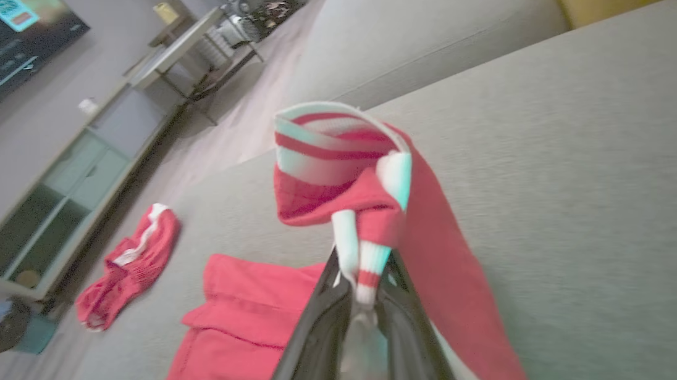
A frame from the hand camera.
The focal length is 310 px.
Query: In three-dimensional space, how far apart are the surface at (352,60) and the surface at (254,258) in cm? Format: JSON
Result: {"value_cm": 43.8}
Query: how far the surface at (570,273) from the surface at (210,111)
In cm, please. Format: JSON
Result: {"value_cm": 270.1}
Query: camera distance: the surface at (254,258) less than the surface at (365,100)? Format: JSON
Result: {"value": true}
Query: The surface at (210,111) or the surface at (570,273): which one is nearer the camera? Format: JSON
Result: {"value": "surface at (570,273)"}
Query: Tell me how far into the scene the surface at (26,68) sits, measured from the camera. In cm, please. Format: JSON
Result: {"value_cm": 207.8}
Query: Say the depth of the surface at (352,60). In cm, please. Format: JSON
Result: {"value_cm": 60.9}
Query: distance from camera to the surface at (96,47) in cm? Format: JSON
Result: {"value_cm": 257.9}
